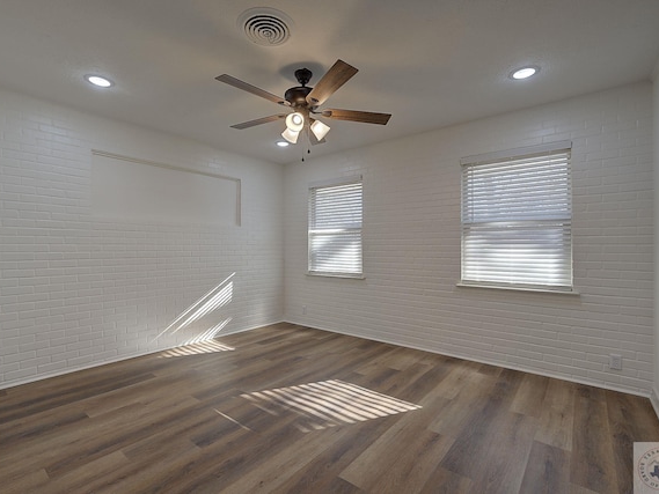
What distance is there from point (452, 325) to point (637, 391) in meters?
1.59

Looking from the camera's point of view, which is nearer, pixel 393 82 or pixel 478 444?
pixel 478 444

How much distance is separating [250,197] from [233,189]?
297 mm

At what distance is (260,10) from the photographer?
79.6 inches

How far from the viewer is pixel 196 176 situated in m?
4.50

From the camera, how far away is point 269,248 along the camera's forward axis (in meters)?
5.45

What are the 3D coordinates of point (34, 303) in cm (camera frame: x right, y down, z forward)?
(-278, 53, 313)

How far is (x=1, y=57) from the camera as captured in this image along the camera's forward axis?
247 centimetres

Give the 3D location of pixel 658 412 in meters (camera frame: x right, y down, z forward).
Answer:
(2.45, 1.23, 2.60)

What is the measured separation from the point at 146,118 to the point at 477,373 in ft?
14.4

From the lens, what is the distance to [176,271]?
4247mm

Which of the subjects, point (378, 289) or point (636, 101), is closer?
point (636, 101)

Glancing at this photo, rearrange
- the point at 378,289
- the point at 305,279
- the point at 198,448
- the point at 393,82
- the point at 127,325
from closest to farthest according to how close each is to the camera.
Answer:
the point at 198,448 < the point at 393,82 < the point at 127,325 < the point at 378,289 < the point at 305,279

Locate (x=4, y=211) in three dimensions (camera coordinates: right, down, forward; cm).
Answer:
(-291, -32, 296)

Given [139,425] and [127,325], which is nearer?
[139,425]

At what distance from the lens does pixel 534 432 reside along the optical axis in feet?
7.83

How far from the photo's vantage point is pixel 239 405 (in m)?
2.74

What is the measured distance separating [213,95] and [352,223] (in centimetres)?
249

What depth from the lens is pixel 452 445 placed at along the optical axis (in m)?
2.22

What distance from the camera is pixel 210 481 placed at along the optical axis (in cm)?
187

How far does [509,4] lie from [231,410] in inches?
131

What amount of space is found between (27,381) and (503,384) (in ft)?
14.4

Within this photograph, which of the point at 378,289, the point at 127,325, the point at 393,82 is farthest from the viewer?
the point at 378,289
